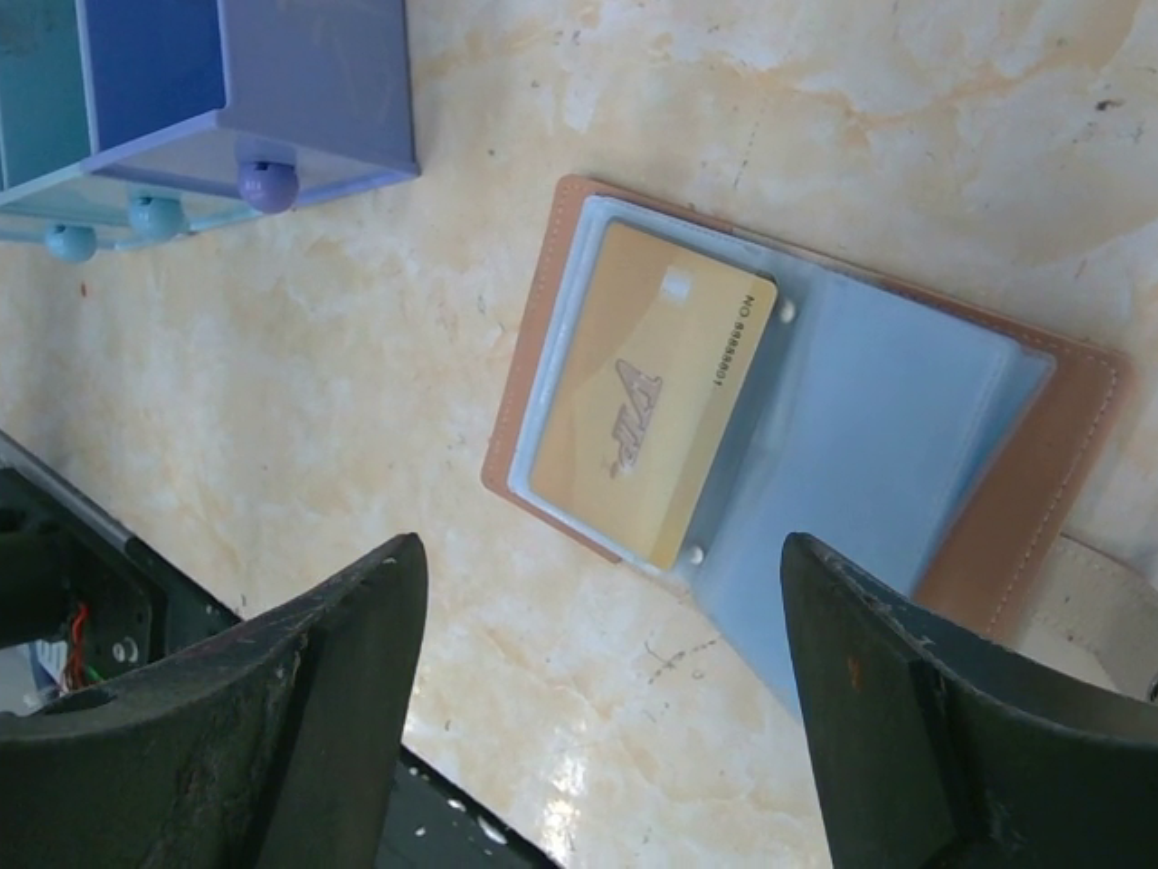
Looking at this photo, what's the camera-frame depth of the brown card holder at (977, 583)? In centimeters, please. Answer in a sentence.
The brown card holder at (977, 583) sits 18.8 cm from the camera.

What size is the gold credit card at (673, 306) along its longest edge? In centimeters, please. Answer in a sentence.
In real life, the gold credit card at (673, 306) is about 8.5 cm long.

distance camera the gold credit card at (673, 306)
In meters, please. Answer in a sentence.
The camera is separated from the gold credit card at (673, 306) by 0.212 m.

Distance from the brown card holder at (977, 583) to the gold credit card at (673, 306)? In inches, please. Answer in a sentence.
The distance separating the gold credit card at (673, 306) and the brown card holder at (977, 583) is roughly 4.1 in.

